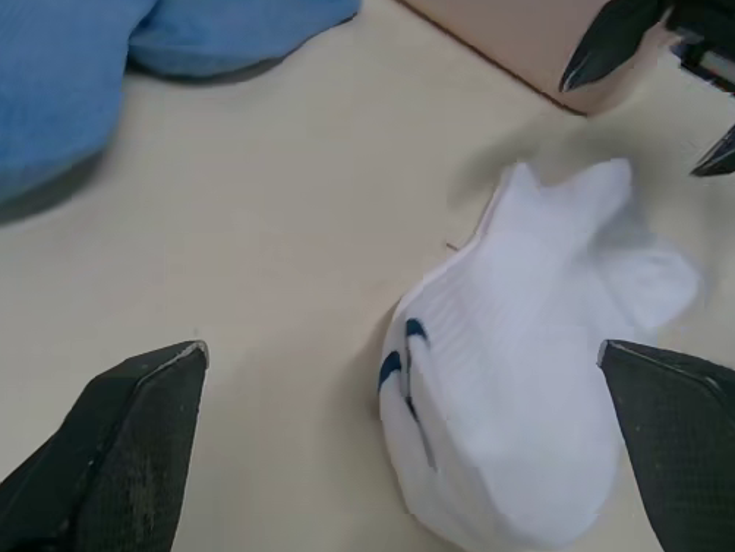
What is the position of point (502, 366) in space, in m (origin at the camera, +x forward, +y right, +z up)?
(0.206, 0.048, -0.033)

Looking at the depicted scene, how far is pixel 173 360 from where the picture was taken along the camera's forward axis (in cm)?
8.4

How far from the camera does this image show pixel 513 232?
27.2 centimetres

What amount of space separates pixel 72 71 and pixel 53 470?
0.220 meters

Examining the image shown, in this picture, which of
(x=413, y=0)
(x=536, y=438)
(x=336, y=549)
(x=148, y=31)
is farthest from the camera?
(x=413, y=0)

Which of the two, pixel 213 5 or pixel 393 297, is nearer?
pixel 393 297

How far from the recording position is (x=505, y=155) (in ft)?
1.088

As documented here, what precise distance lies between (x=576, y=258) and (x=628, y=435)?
18.8 centimetres

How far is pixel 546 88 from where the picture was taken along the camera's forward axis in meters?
0.398

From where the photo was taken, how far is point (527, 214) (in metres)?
0.287

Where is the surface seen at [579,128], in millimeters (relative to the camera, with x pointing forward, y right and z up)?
(400, 144, 100)

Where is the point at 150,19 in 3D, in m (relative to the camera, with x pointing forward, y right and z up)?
(0.292, -0.109, 0.128)

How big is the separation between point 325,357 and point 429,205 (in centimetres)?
11.1

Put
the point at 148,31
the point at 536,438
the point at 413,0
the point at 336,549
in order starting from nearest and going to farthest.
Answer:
the point at 336,549
the point at 536,438
the point at 148,31
the point at 413,0

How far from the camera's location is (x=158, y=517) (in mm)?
74

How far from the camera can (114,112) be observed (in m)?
0.221

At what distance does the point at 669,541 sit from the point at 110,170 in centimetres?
21.2

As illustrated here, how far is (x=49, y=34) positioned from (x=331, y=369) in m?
0.194

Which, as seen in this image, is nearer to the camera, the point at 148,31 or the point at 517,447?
the point at 517,447

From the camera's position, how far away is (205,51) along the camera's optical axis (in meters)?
0.284

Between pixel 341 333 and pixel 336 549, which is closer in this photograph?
pixel 336 549

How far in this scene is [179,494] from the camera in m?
0.085

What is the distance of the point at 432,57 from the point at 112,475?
0.386m
